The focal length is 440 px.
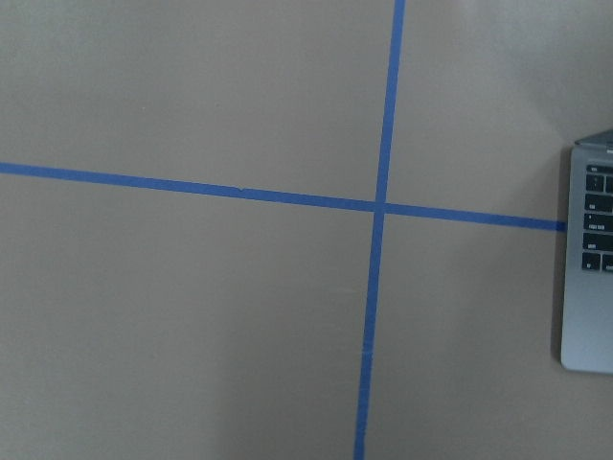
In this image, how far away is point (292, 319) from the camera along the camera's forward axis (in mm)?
416

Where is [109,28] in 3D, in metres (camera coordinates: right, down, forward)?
(-0.192, -0.198, 0.432)

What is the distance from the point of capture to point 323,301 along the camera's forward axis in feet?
1.368

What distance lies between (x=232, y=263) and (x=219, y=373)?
0.336ft

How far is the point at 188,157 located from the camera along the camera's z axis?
16.71 inches

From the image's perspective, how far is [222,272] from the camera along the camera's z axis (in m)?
0.418

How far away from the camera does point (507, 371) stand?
1.359 feet

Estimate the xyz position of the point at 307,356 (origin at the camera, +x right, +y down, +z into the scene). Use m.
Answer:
(0.001, 0.116, 0.414)

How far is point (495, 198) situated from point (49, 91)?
44.1 centimetres

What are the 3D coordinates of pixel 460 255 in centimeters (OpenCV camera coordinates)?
(14.6, 2.2, 42.1)

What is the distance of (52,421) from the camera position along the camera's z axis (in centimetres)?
40.7

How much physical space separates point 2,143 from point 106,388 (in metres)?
0.254

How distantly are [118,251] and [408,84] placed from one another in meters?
0.320

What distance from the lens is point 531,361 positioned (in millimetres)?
415

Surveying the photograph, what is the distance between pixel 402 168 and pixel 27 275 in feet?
1.209

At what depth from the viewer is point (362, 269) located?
41.9cm

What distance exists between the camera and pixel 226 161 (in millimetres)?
425

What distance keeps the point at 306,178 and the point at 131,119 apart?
0.580 feet
